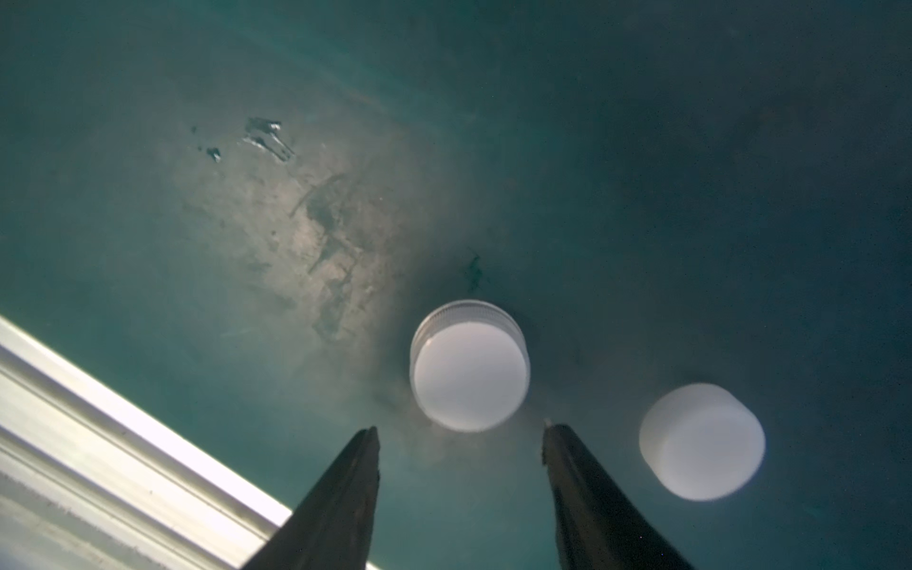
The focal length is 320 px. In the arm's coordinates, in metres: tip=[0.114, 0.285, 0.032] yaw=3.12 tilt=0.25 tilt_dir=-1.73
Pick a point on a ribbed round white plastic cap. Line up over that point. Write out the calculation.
Ribbed round white plastic cap: pixel (469, 368)
Spot straight below the gripper: (457, 429)
Offset right in the image ≈ 0.004 m
Offset up in the image ≈ 0.019 m
Image right, in the arm's axes = (cos(yaw), sin(yaw)) = (cos(3.12), sin(3.12)) = (-1.000, 0.022)
Image up, in the arm's axes = (-sin(yaw), cos(yaw)) = (-0.022, -1.000)
Move = offset right × image right + offset up × image up = 0.004 × (-1.000, 0.022) + 0.019 × (-0.022, -1.000) = (-0.004, -0.019) m
New position = tip + move = (0.114, 0.285) + (-0.004, -0.019) = (0.110, 0.266) m
Distance to move = √((-0.004)² + (-0.019)²) = 0.019 m
Already lined up (within 0.02 m)? 0.019 < 0.02, so yes
